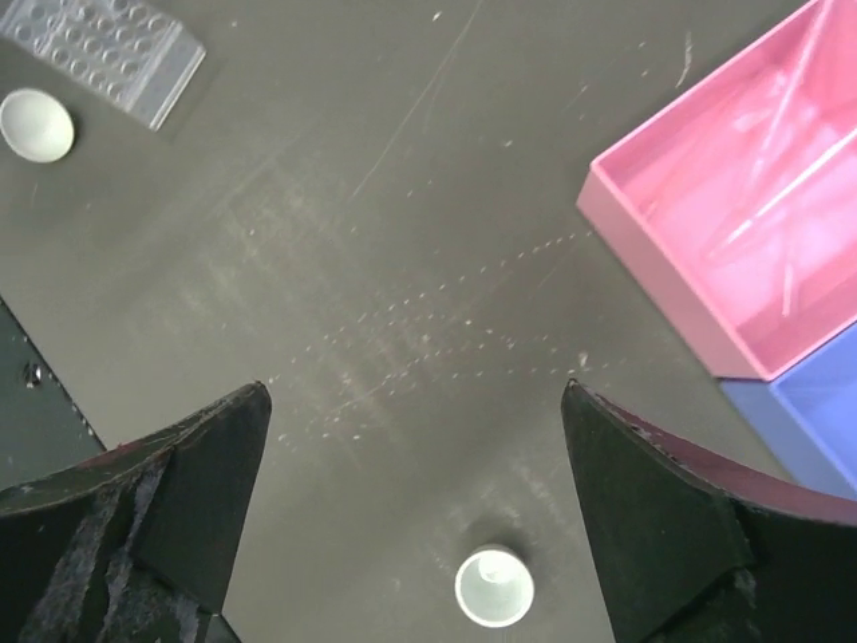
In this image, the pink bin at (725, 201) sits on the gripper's right.
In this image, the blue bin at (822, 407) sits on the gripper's right.
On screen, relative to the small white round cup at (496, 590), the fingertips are higher.
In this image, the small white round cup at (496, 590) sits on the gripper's right.
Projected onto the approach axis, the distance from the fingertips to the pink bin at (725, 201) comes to 20.4 centimetres.
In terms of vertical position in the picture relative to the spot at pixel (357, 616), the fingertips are further up.
